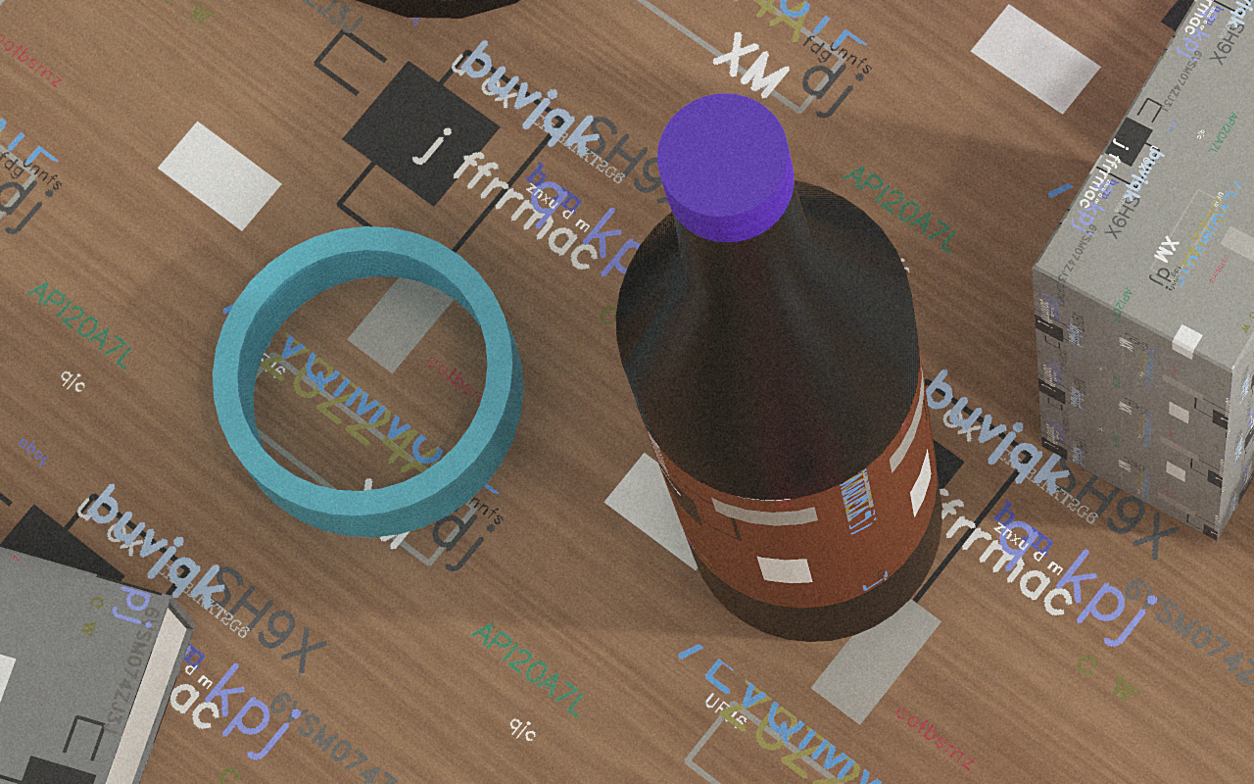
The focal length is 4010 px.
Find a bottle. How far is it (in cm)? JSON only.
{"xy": [780, 382], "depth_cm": 98.7}
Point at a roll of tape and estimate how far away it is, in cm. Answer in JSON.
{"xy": [320, 274], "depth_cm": 122.4}
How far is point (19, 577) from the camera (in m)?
1.183
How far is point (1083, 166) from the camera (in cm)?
122.1
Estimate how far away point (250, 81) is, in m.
1.261
